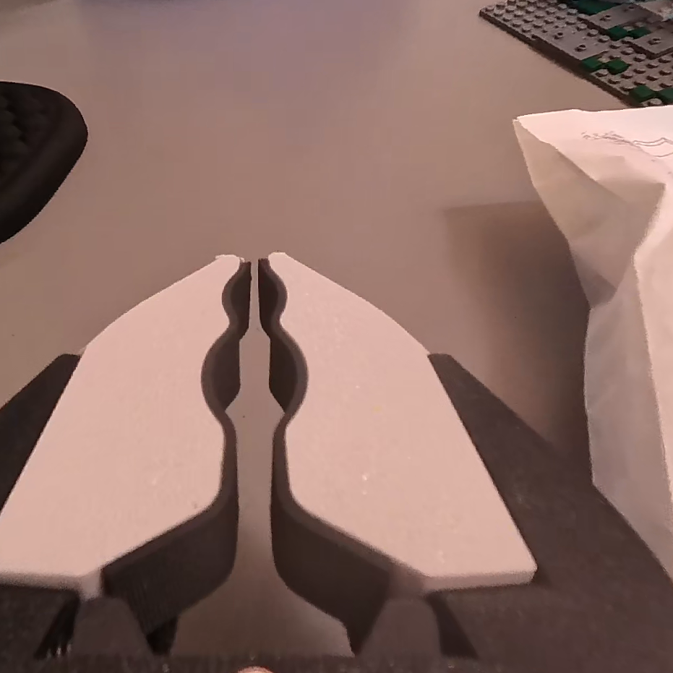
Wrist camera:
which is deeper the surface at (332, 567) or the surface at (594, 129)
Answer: The surface at (594, 129).
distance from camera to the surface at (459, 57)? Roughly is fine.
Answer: Approximately 33 cm.
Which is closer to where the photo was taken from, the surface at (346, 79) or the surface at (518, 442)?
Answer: The surface at (518, 442).
